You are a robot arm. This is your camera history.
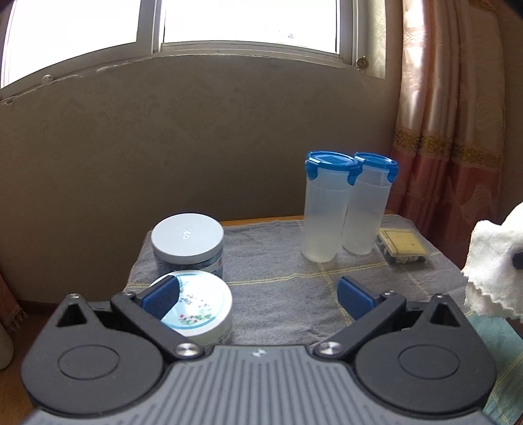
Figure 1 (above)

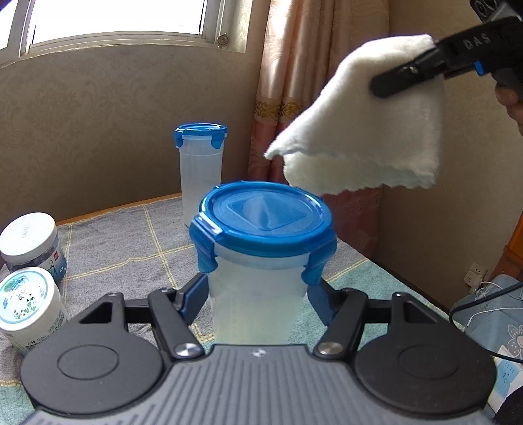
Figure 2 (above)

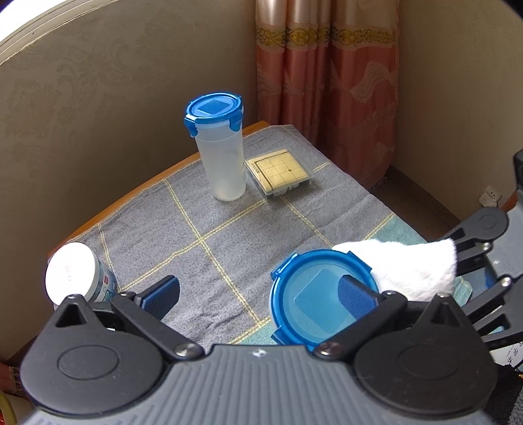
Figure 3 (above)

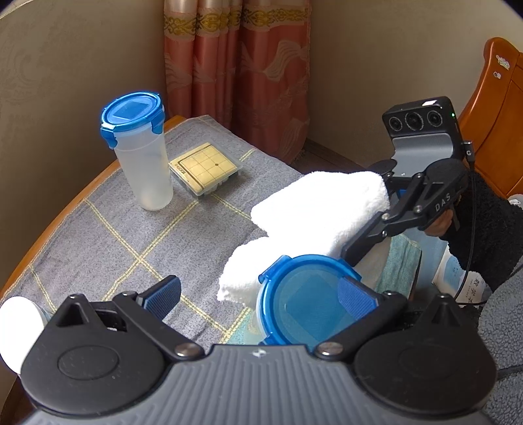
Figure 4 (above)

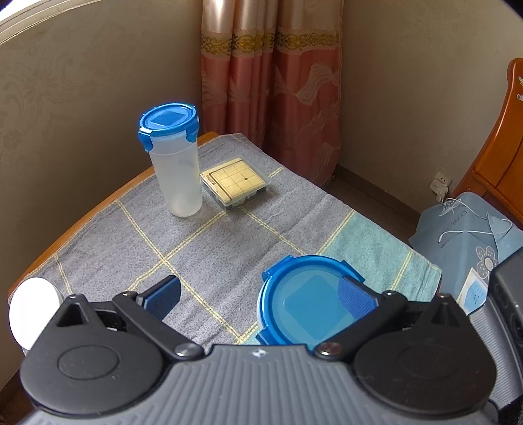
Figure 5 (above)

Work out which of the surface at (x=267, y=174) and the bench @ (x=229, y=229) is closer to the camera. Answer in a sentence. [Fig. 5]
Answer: The bench @ (x=229, y=229) is nearer.
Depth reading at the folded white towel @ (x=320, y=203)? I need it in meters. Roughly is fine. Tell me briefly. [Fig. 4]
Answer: About 0.19 metres.
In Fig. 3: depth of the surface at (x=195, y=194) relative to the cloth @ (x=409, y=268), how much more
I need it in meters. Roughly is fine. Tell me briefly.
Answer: Something like 0.27 metres.
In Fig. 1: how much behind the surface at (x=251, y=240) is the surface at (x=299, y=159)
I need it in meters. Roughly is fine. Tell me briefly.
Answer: 0.25 metres more distance.
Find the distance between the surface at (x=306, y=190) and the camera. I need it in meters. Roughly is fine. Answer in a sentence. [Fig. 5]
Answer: It's about 0.43 metres away.
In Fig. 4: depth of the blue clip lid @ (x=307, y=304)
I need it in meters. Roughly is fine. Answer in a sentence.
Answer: It's 0.14 metres away.
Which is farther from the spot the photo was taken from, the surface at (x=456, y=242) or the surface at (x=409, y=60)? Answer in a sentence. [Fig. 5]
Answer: That's the surface at (x=409, y=60).
